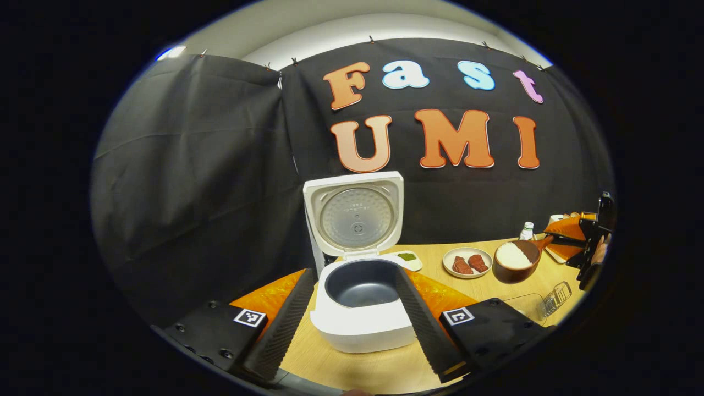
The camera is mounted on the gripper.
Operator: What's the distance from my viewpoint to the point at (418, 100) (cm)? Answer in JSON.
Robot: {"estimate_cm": 65.4}
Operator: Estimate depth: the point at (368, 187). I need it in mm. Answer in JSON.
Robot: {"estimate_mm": 405}
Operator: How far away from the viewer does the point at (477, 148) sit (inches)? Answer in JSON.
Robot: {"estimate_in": 23.6}
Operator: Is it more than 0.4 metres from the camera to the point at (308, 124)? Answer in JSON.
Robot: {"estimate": true}
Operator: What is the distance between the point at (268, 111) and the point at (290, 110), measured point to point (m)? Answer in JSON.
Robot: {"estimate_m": 0.184}
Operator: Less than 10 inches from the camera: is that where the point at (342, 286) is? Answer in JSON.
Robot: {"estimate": false}
